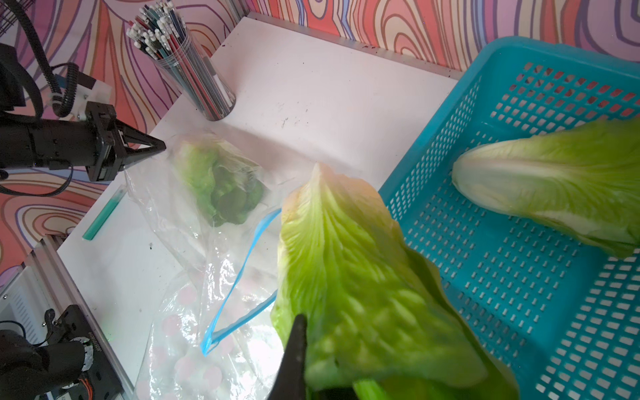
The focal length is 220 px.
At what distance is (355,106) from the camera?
429 millimetres

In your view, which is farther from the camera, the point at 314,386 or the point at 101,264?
the point at 101,264

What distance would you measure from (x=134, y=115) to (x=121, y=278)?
36.8cm

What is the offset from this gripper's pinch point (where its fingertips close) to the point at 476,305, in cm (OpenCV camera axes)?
(21.4, 7.6, 19.1)

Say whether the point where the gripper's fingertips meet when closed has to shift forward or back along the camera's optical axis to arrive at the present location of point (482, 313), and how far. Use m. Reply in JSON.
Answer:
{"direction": "forward", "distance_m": 0.186}

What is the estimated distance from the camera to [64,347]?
14.35 inches

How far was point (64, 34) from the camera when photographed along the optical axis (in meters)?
0.411

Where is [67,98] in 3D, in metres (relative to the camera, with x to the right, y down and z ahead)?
(-0.325, -0.127, 0.300)

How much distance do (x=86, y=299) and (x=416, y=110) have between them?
0.707 metres

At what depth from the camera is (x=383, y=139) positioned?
0.392 m

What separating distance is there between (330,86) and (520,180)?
34.5cm

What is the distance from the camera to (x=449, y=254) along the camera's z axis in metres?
0.308

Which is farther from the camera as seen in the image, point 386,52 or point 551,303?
point 386,52

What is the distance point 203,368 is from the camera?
1.122 ft

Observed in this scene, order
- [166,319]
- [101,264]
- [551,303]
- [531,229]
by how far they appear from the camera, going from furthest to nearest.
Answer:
[101,264], [166,319], [531,229], [551,303]

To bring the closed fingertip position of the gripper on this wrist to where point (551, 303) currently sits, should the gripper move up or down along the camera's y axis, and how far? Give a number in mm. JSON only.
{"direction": "down", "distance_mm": 65}

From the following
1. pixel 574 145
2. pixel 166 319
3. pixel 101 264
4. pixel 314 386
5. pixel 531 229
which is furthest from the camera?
pixel 101 264

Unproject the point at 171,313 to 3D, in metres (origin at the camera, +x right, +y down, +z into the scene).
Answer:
(-0.236, 0.182, 0.383)

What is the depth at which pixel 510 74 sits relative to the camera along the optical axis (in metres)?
0.297

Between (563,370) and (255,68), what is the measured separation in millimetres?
673

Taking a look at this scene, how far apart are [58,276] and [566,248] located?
873 mm

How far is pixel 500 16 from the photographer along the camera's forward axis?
328mm

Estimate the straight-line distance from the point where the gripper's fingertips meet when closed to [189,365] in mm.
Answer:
367

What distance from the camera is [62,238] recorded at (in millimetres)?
537

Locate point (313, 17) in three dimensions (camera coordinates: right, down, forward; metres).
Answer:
(0.009, -0.399, 0.527)

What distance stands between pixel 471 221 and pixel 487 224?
0.019 metres
